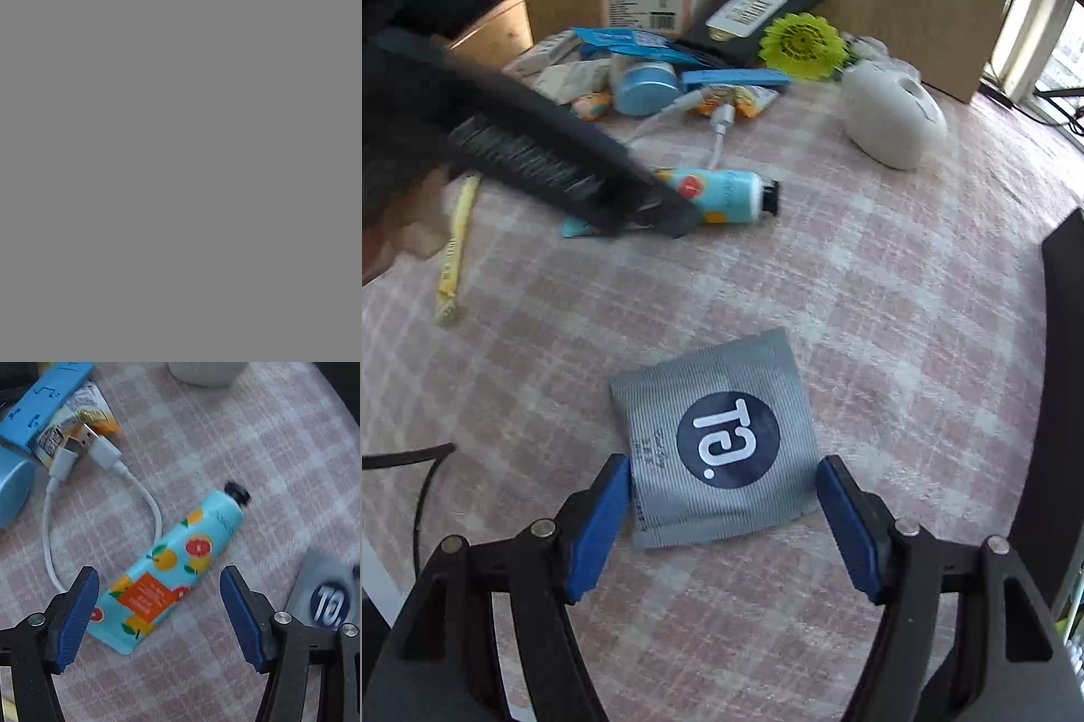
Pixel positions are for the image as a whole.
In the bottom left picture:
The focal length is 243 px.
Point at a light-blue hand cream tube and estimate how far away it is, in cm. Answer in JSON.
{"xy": [172, 574], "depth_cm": 12.9}
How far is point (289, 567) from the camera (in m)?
0.150
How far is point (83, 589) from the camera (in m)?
0.095
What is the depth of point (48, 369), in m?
0.148
